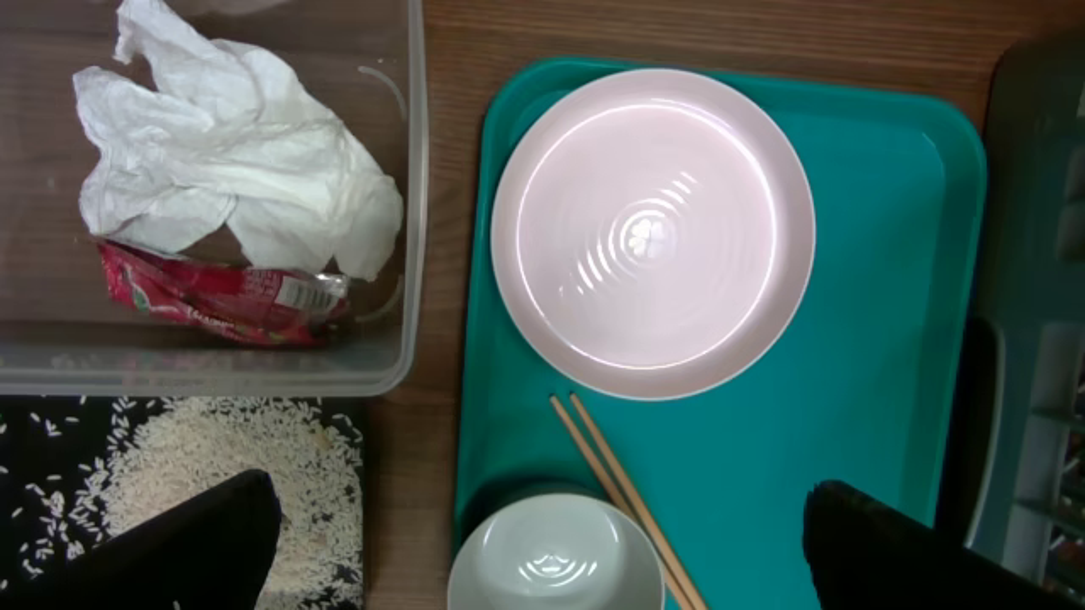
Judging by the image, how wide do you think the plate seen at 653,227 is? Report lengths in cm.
18.6 centimetres or so.
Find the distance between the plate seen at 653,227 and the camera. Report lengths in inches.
It's roughly 12.9 inches from the lens.
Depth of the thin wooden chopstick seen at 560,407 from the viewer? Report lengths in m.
Estimated at 0.336 metres.
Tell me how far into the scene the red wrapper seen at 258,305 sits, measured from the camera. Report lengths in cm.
Roughly 30.2 centimetres.
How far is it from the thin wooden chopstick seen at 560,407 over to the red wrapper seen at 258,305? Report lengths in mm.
They're about 181 millimetres apart.
